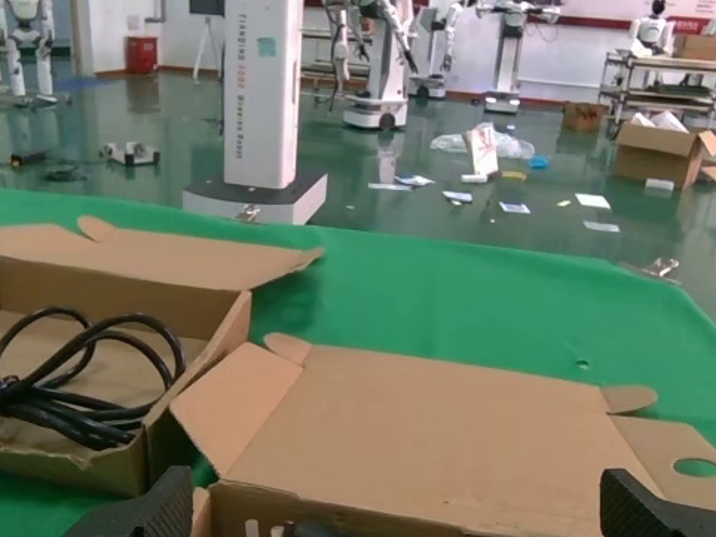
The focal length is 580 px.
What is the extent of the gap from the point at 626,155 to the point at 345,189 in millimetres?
2459

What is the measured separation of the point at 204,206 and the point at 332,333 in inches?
81.97

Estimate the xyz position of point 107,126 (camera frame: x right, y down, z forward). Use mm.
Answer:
(-2151, -1220, 4906)

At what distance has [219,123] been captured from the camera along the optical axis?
5.28 m

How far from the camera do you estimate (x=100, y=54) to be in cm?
647.4

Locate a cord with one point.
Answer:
(24,387)

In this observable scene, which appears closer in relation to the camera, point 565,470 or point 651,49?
point 565,470

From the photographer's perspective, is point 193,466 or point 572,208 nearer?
point 193,466

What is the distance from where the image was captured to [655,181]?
4449 mm

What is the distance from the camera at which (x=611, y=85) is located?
6.57m

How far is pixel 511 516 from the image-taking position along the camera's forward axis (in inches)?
11.50

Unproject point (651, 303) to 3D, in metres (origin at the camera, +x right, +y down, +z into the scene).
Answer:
(0.325, 0.038, 0.648)

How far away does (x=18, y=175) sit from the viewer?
11.739 ft

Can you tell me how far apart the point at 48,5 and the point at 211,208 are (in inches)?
160.99

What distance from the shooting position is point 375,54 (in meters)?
5.30

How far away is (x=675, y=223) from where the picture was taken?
358.6cm

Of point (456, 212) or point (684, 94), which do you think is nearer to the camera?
point (456, 212)

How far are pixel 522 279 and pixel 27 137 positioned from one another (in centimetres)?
475.4
